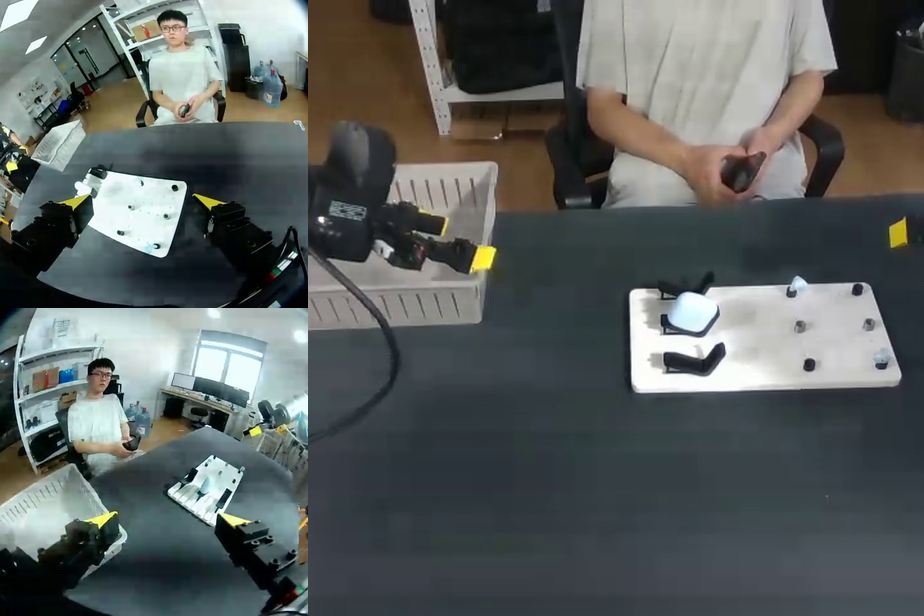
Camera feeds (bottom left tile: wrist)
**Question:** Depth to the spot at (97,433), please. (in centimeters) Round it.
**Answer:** 83 cm from the camera.

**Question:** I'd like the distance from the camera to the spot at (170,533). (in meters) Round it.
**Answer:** The spot at (170,533) sits about 0.26 m away.

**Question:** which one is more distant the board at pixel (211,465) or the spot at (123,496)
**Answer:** the board at pixel (211,465)

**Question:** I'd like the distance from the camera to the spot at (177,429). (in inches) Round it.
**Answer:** It's roughly 106 in from the lens.

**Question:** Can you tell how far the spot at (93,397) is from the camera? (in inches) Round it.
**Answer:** About 32 in.

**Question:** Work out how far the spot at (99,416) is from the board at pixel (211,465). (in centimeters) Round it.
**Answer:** It's about 76 cm.

